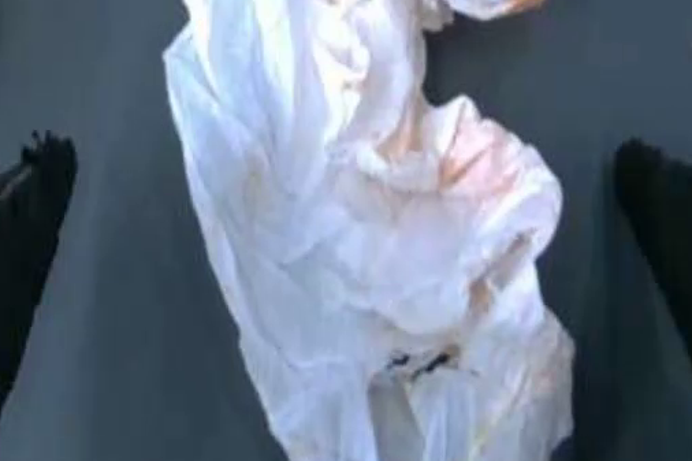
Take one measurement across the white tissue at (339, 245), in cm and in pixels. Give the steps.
Real size ≈ 5.3 cm
Edge pixels: (205, 242), (540, 250)
Apparent size = √((540 - 205)² + (250 - 242)²) = 335 px
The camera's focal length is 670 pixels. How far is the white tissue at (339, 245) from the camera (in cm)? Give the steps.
Depth = focal length · real size / apparent size = 670 · 5.3 / 335 = 10.6 cm
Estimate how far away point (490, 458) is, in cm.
9.7
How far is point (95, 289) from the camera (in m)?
0.12
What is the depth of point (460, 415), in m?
0.10
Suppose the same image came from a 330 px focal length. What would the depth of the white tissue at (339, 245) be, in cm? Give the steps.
Depth = focal length · real size / apparent size = 330 · 5.3 / 335 = 5.2 cm
